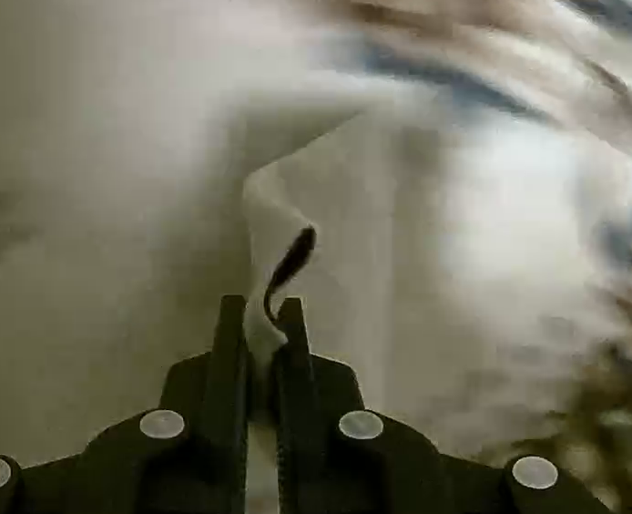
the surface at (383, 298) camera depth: 12.2 cm
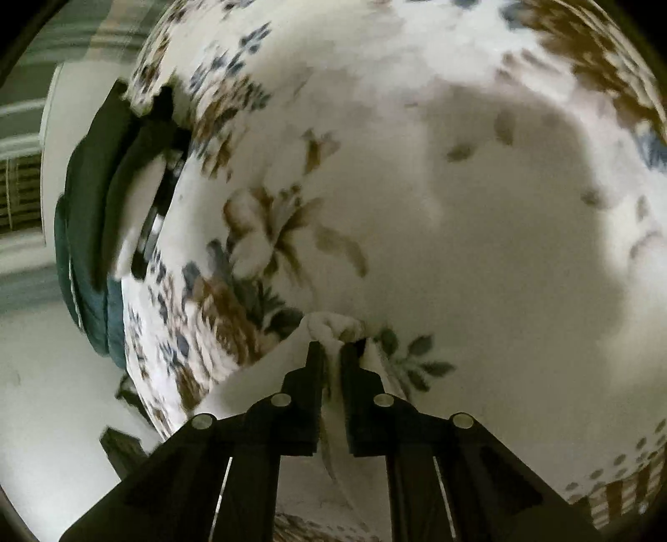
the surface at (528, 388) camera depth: 9.4 cm
